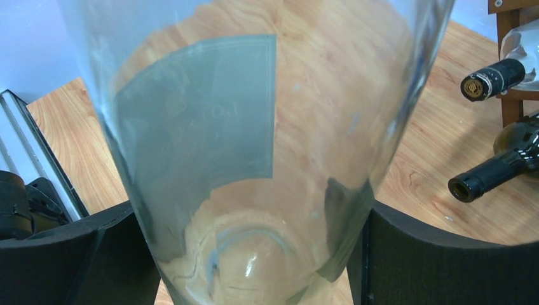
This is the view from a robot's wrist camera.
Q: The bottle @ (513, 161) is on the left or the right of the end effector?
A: right
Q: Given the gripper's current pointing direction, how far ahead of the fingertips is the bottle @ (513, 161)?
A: 0.099 m
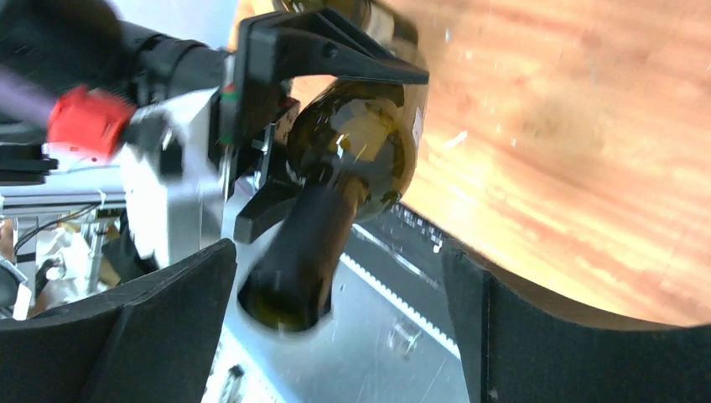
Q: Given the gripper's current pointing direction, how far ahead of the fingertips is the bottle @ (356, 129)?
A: 0.063 m
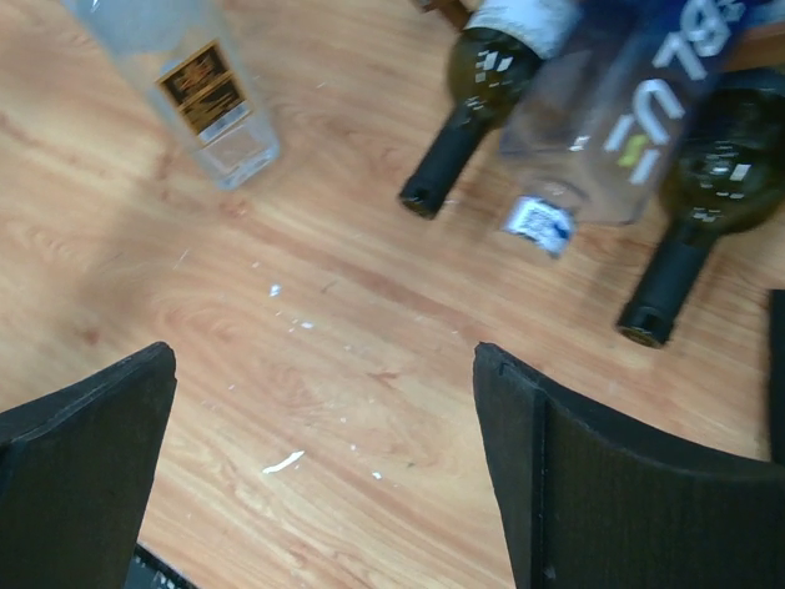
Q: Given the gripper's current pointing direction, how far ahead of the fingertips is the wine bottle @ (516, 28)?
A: 0.252 m
